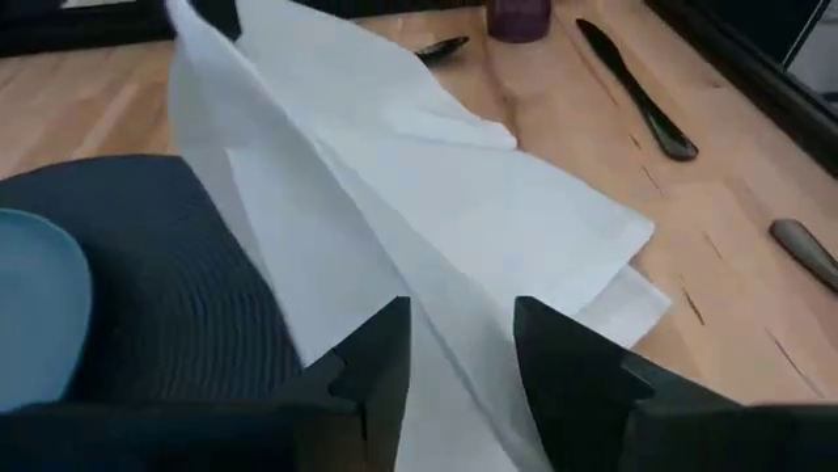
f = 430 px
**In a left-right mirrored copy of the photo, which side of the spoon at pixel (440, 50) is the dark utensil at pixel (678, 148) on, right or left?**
left

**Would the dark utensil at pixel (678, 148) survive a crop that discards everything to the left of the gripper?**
yes

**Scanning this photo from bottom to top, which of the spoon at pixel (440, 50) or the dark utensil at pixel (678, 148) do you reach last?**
the spoon

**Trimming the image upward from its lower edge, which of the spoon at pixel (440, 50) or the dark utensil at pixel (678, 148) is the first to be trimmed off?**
the dark utensil

